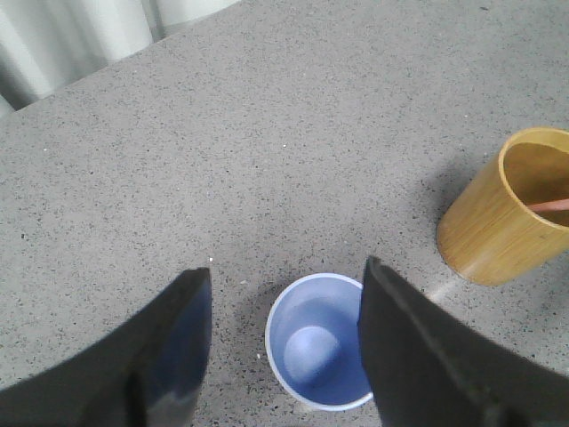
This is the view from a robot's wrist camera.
### From this vantage point, how far off is pixel (46, 229) in cm?
In camera coordinates, pixel (46, 229) has a depth of 39.8 cm.

### How far from the camera would you say pixel (161, 215) is in cm?
Pixel (161, 215) has a depth from the camera of 40.8 cm.

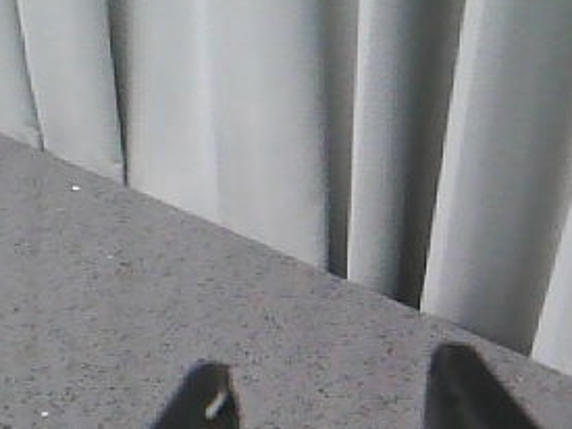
### From this vantage point, how far off is pixel (481, 132) in cm?
In camera coordinates, pixel (481, 132) has a depth of 65.1 cm.

### How far from the camera would you say pixel (381, 88) is in cm?
Pixel (381, 88) has a depth from the camera of 67.0 cm.

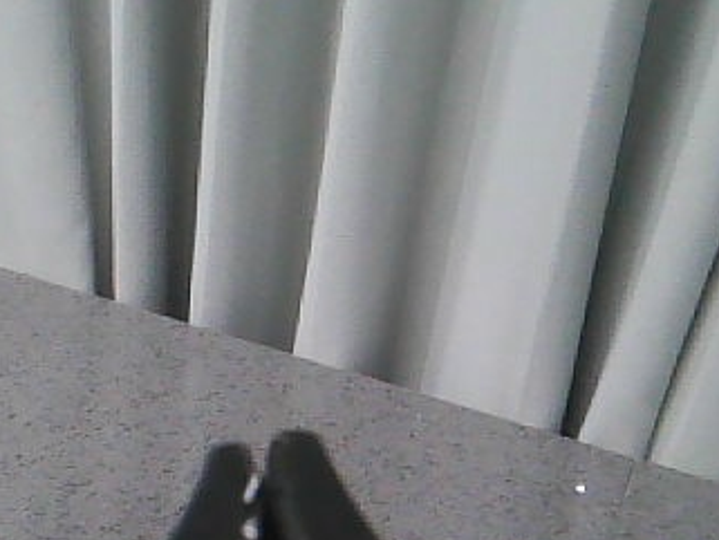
### From this vantage point, how far off is pixel (260, 207) in cm?
In camera coordinates, pixel (260, 207) has a depth of 77.5 cm.

### How far from the camera would you say pixel (384, 364) is in cm?
Pixel (384, 364) has a depth from the camera of 78.1 cm.

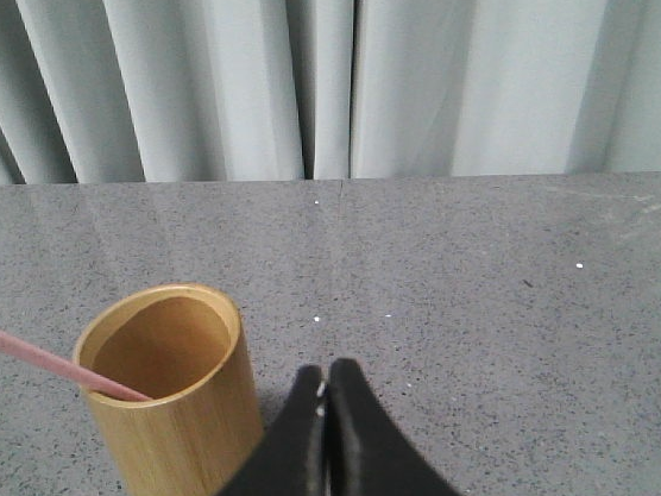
### From this vantage point, how far off is pixel (231, 439) in cm?
In camera coordinates, pixel (231, 439) has a depth of 28.3 cm.

### How far from the camera would you say pixel (21, 278) is in cm?
Pixel (21, 278) has a depth from the camera of 54.4 cm.

